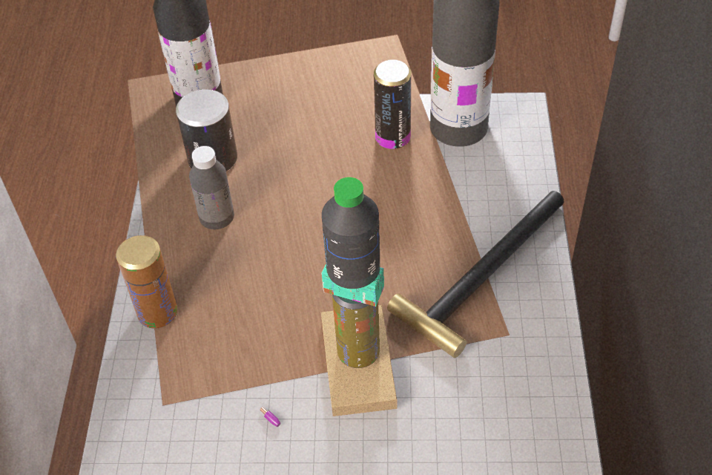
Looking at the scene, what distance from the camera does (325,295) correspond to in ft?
4.410

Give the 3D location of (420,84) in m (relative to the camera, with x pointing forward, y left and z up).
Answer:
(2.655, -0.168, 0.402)

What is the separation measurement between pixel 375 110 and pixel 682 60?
45.4 centimetres

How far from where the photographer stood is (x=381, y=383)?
122.9 cm

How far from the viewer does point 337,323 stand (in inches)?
46.56

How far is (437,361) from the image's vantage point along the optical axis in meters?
1.275

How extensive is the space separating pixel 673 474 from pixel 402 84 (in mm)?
621

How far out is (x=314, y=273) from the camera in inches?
53.83

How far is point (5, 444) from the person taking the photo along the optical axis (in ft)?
5.813

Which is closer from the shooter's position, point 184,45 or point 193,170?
point 193,170

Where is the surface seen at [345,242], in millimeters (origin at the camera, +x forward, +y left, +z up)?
(1045, 11, -5)

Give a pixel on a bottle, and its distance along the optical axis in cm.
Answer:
(351, 235), 103.7 cm

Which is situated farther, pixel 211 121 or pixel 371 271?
pixel 211 121

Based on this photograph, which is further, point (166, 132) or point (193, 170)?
point (166, 132)

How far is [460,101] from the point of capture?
4.712 ft

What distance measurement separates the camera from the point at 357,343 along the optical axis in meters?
1.196

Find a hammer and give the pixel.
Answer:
[471, 281]

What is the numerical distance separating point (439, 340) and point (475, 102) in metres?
0.371

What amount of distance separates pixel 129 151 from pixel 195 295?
127.1 cm
